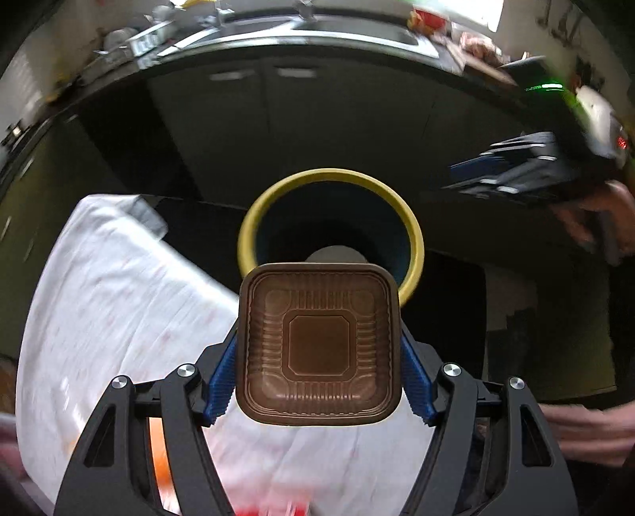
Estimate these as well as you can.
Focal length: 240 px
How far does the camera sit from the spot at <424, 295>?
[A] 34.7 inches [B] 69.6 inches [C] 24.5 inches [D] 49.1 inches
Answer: [A] 34.7 inches
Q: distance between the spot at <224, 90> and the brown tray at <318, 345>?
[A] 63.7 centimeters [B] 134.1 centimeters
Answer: [A] 63.7 centimeters
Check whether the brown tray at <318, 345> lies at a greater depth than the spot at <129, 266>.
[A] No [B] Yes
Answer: [A] No
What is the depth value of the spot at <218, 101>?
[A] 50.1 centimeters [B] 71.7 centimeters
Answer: [A] 50.1 centimeters
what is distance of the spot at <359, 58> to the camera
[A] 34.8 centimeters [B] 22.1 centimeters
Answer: [A] 34.8 centimeters
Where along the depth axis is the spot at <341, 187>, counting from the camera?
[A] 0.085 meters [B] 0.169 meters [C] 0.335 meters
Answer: [C] 0.335 meters
